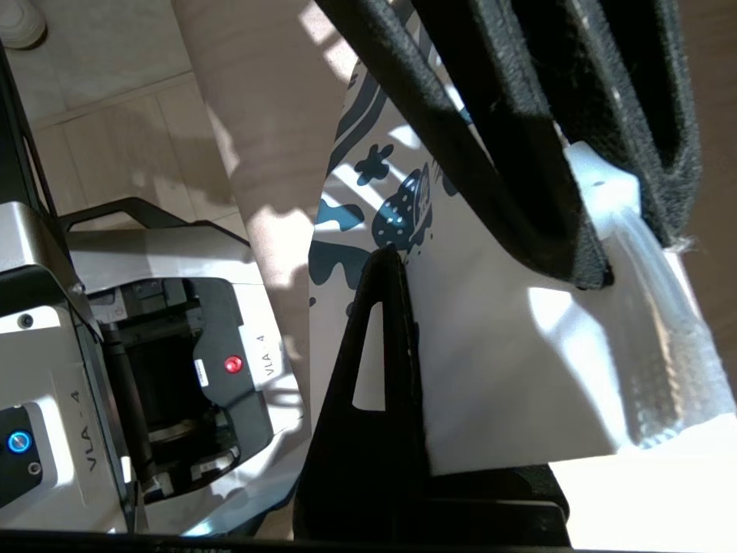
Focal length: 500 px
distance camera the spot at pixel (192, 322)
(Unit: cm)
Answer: 83.7 cm
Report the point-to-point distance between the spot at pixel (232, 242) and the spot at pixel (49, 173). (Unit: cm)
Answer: 54.2 cm
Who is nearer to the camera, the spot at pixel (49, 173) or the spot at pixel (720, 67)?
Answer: the spot at pixel (720, 67)
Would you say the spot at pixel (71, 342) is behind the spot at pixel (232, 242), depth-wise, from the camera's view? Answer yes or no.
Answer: no
